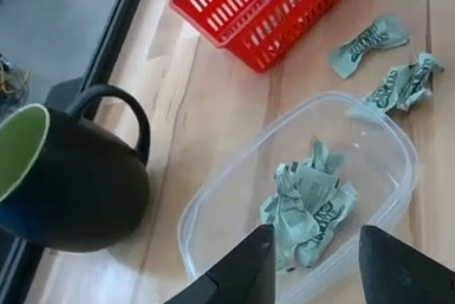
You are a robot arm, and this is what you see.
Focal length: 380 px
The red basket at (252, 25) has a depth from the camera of 29 centimeters.
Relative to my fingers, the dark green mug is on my left.
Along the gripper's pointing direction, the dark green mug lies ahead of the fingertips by 14 centimeters.
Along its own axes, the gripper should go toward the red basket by 3 centimeters left and 6 centimeters up.
